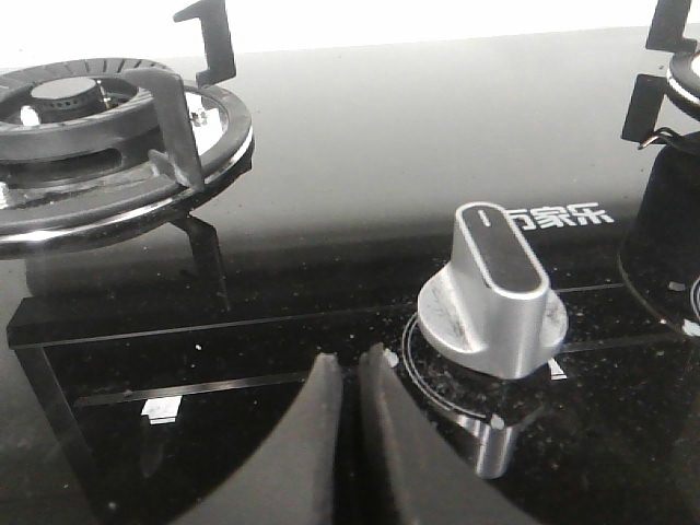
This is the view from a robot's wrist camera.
Would the black pan support need a longer hook than the silver knob to pull it in to the camera?
yes
If objects are stored in an array ordered by image column, with index 0 at the left, which gets the last index: the silver knob or the black pan support?
the silver knob
If this photo were printed on thin paper and viewed from the printed side, on which side would the silver knob be: left or right?
right
Subtracting the camera distance of the silver knob from that of the black pan support, is the result negative or positive?
positive
